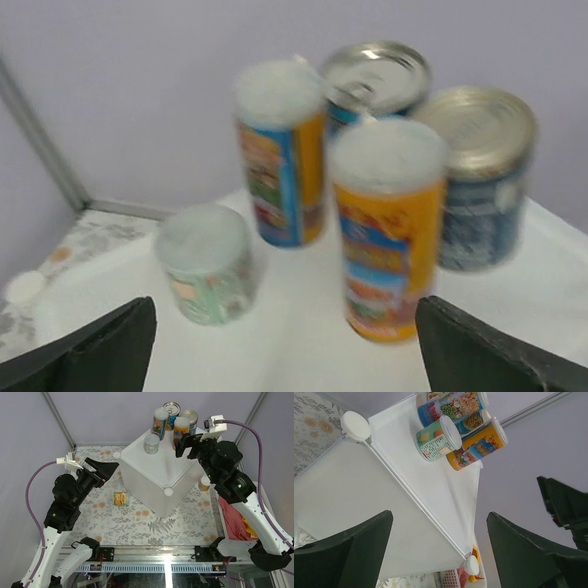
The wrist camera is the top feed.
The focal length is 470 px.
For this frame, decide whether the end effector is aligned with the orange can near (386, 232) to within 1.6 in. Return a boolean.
False
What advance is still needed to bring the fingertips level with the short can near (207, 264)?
Around 4.5 in.
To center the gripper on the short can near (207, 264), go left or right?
Left.
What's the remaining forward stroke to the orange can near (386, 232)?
Around 3.6 in.
